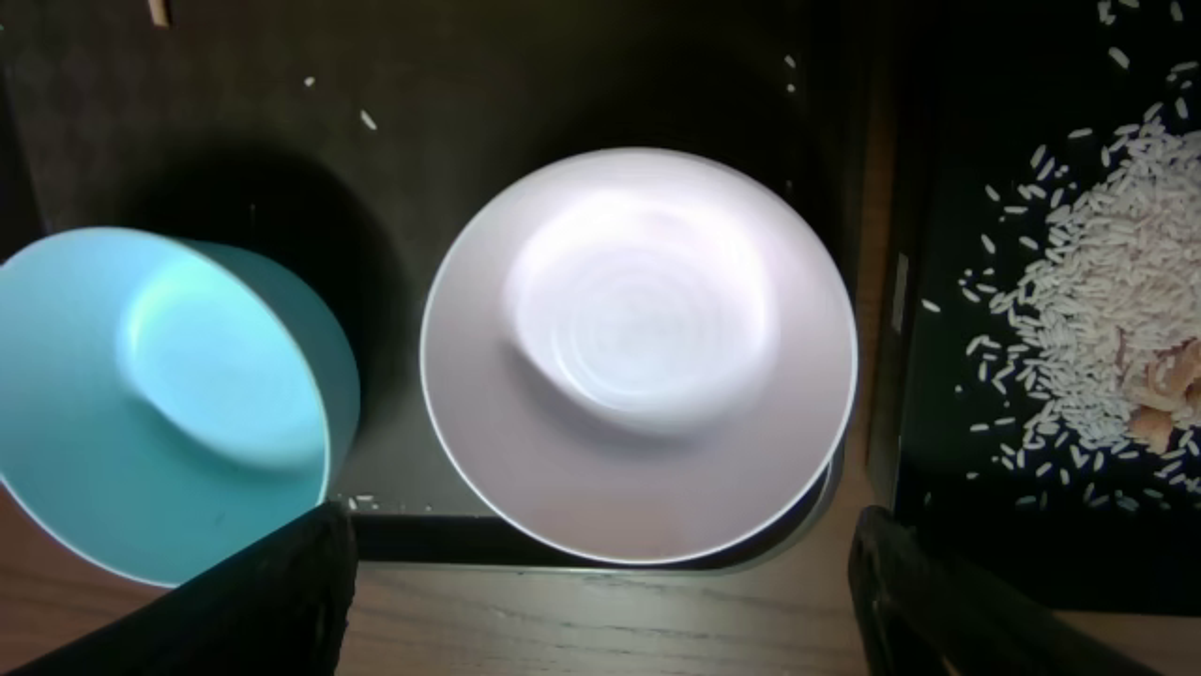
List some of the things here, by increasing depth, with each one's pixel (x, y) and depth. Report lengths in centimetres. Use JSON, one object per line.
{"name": "black tray", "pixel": [982, 85], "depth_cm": 18.1}
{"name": "brown food piece", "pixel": [1153, 427], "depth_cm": 20.0}
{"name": "black tray", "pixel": [342, 143], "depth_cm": 20.4}
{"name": "white bowl", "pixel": [629, 355], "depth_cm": 21.3}
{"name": "light blue bowl", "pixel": [167, 406], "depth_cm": 23.5}

